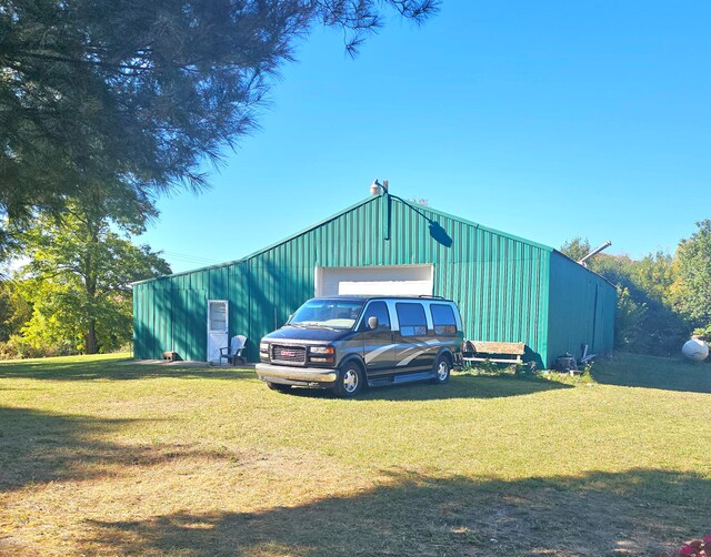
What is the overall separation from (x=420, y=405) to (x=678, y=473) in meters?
4.57

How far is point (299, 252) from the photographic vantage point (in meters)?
18.3

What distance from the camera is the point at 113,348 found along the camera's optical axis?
35.2m

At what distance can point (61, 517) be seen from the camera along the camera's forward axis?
4.40m

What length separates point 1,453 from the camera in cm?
625

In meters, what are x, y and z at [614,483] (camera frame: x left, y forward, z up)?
(-2.63, 5.55, -2.08)

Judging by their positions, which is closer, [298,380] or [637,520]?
[637,520]

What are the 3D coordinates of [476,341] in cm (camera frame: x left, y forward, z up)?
(-349, 1585, -182)

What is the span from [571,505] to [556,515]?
14.0 inches

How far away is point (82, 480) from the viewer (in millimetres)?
5355

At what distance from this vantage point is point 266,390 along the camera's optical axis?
457 inches

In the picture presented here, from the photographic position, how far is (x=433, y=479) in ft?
18.1

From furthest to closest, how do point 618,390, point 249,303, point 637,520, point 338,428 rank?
point 249,303
point 618,390
point 338,428
point 637,520

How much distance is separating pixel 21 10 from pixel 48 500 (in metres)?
4.25

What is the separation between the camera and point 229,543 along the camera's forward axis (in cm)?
390

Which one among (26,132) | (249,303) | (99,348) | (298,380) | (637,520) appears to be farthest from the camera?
(99,348)

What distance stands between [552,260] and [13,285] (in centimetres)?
1256

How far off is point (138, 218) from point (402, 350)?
21.3 feet

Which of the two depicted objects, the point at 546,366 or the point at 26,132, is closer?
the point at 26,132

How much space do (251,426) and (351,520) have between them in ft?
12.5

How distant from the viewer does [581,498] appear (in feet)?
16.6

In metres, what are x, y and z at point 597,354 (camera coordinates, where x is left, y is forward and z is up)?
(-9.64, 21.86, -3.04)

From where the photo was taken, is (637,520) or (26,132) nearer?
(637,520)
